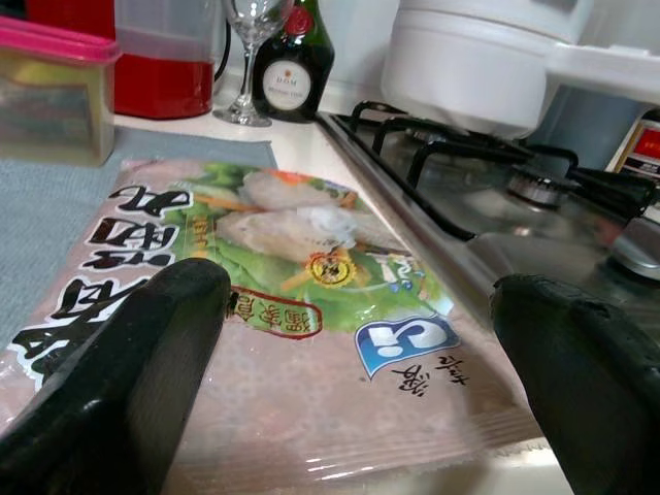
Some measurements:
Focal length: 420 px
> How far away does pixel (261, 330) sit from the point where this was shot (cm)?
10.4
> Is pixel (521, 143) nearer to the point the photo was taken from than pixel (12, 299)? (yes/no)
no
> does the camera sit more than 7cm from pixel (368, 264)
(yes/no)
yes
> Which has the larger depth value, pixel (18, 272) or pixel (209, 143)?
pixel (209, 143)
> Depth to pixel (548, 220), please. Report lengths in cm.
30.0
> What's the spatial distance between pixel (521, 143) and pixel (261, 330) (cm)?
45.0
